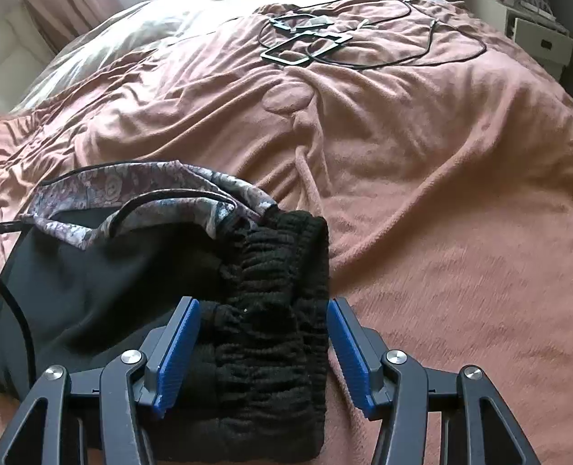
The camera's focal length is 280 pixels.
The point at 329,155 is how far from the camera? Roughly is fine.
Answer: 10 inches
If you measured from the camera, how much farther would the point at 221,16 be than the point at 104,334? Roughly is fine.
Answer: 14 inches
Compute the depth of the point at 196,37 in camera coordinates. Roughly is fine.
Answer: 19 inches
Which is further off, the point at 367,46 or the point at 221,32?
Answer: the point at 221,32
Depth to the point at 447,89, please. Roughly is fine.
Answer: 9 inches
